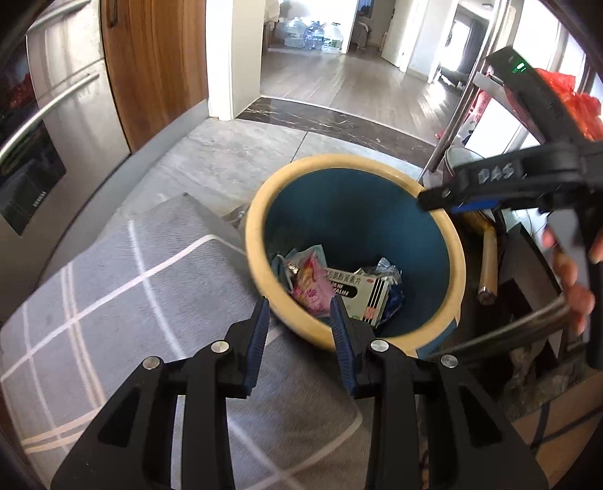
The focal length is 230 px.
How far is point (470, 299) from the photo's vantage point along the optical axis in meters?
0.360

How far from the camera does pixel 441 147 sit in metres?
0.512

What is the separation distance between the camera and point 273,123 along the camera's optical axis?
823 mm

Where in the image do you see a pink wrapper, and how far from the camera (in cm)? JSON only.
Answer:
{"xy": [309, 286], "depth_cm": 34.5}

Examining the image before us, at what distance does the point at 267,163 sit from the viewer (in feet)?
2.208

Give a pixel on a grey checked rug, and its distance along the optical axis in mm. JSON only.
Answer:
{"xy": [113, 294], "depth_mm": 189}

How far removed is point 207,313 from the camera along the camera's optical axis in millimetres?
199

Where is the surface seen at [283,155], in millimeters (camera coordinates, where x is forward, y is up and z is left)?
(704, 295, 48)

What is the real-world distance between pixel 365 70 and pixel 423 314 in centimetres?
235.6

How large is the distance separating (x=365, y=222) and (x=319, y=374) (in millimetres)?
252

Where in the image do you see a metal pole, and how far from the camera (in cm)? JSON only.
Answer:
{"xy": [463, 102], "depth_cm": 38.5}

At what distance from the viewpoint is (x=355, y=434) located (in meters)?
0.150

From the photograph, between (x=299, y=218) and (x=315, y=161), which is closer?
(x=315, y=161)

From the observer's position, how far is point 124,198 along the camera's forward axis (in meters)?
0.543

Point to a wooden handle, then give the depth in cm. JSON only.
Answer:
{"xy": [488, 264], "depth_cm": 28.7}

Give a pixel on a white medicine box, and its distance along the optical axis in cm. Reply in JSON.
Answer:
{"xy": [361, 294], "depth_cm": 33.3}

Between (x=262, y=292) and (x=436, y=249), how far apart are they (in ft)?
0.751

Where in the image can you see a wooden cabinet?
[154,64]

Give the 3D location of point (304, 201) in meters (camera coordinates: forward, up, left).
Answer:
(0.319, 0.063, -0.008)

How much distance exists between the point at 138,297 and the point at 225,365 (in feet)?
0.611

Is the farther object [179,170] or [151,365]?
[179,170]

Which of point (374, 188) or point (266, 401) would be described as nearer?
point (266, 401)

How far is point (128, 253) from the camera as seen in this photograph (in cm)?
21.6
